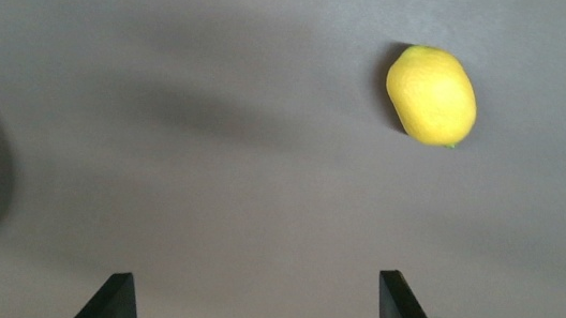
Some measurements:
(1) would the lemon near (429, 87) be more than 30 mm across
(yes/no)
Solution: yes
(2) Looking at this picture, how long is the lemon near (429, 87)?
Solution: 84 mm
